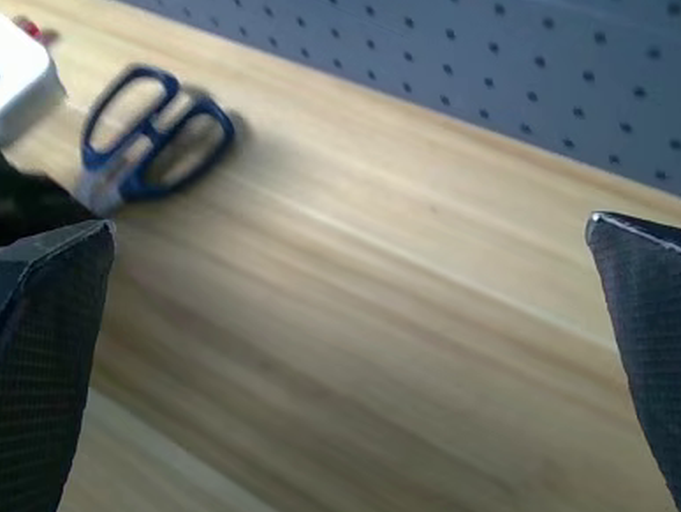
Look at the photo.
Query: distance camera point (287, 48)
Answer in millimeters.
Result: 446 mm
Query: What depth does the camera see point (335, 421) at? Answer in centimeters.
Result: 32.7 cm
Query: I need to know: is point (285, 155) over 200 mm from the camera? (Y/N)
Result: Y
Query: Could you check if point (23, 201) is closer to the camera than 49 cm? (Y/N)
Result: Y
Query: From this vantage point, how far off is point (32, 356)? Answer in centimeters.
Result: 7.2 cm
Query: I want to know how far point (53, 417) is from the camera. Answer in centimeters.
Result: 7.8 cm
